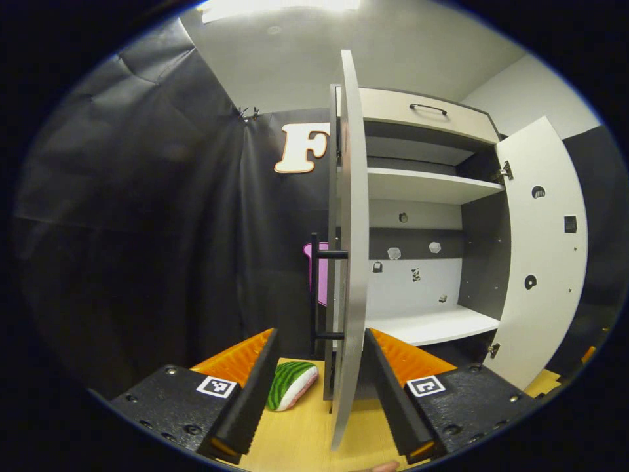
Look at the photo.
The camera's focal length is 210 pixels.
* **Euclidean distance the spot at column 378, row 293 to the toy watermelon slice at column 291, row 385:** 45.2 cm.
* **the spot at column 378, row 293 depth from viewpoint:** 68.8 cm.
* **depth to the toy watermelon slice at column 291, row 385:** 44.0 cm.
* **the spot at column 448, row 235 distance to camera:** 67.0 cm.
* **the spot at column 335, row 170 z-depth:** 41.0 cm.
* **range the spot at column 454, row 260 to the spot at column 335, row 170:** 60.7 cm.
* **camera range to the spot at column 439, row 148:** 53.9 cm.
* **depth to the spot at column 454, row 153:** 55.0 cm.
